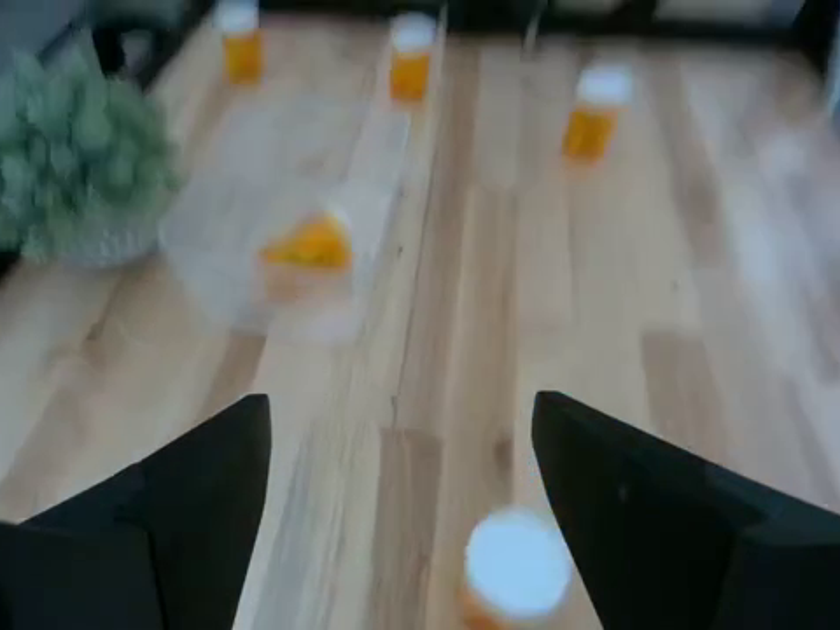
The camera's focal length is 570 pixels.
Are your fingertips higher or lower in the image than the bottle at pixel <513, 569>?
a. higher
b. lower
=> a. higher
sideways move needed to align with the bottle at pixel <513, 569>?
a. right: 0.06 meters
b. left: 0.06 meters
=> a. right: 0.06 meters
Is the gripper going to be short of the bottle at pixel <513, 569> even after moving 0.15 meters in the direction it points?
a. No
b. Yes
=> a. No
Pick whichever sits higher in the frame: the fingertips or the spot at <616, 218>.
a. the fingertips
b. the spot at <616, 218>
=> b. the spot at <616, 218>
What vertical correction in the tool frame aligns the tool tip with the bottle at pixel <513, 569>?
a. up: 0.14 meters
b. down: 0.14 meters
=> b. down: 0.14 meters
